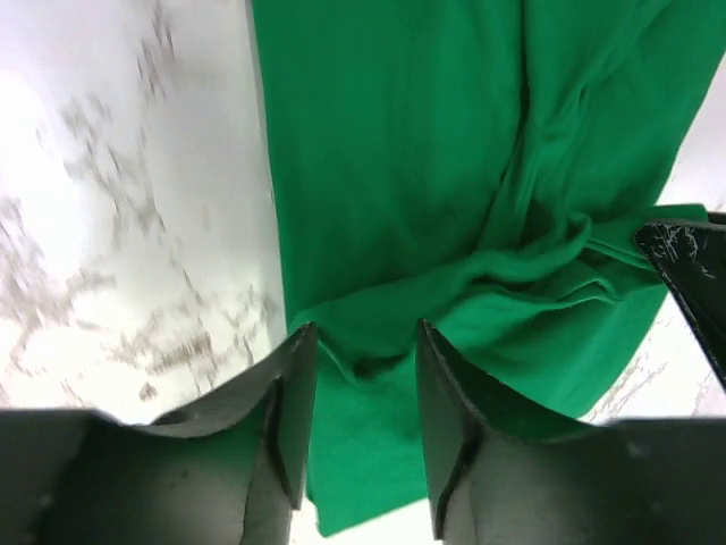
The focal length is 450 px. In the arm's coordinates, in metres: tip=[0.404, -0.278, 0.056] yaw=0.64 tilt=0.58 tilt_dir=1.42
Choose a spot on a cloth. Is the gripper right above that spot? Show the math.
Cloth: at (472, 152)
Spot straight below the gripper: (332, 289)
Offset right in the image ≈ 0.062 m
Offset up in the image ≈ 0.046 m
Image right, in the arm's axes = (cos(yaw), sin(yaw)) = (cos(0.64), sin(0.64)) = (0.802, 0.597)
Image up, in the arm's axes = (-sin(yaw), cos(yaw)) = (-0.597, 0.802)
Move = offset right × image right + offset up × image up = 0.062 × (0.802, 0.597) + 0.046 × (-0.597, 0.802) = (0.022, 0.074) m
Target = tip + move = (0.404, -0.278) + (0.022, 0.074) = (0.426, -0.204) m
Distance to move = √(0.022² + 0.074²) = 0.077 m
Lined up (within 0.02 m)? 0.077 ≥ 0.02, so no
